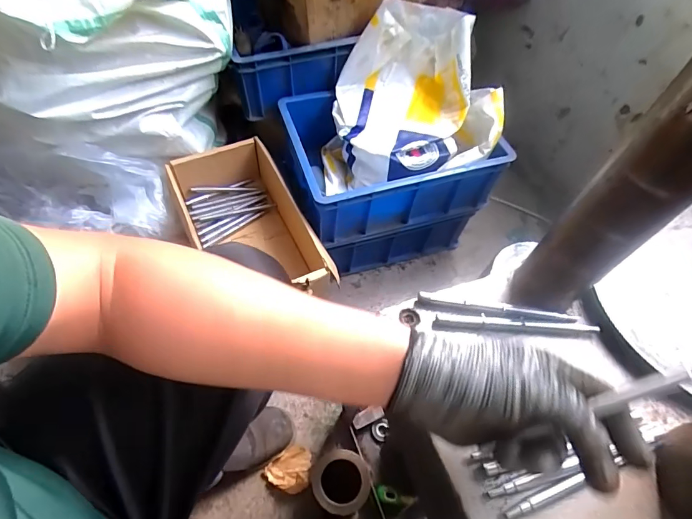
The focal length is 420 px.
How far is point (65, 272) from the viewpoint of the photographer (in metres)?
0.293

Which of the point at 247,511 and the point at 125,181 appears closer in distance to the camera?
the point at 247,511

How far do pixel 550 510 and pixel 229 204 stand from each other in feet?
2.494

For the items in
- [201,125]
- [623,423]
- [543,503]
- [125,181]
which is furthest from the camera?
[201,125]

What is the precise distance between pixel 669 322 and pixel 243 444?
24.26 inches

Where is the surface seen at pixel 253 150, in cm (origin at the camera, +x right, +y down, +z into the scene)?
(-19.8, -22.9, 88.3)

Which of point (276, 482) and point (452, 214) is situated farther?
point (452, 214)

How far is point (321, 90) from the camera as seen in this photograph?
2.846ft

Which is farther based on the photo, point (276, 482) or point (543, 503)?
point (276, 482)

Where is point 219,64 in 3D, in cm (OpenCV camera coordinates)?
(-23.7, -35.9, 77.2)

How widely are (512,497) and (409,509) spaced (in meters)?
0.407

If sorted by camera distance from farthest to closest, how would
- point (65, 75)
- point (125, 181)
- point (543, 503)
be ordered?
1. point (125, 181)
2. point (65, 75)
3. point (543, 503)

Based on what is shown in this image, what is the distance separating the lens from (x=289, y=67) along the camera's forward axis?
80.7 centimetres

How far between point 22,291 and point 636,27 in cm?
113.0

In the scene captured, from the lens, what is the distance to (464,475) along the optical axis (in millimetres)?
372

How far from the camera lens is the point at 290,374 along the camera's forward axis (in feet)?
1.036

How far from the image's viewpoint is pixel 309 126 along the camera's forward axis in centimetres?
92.1

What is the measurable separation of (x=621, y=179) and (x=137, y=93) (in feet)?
2.362

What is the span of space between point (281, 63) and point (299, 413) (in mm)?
661

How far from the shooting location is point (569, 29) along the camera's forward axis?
1007 millimetres

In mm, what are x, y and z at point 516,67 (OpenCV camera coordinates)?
(452, -517, 1173)

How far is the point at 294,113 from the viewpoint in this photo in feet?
2.937

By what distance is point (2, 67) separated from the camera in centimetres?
64.4
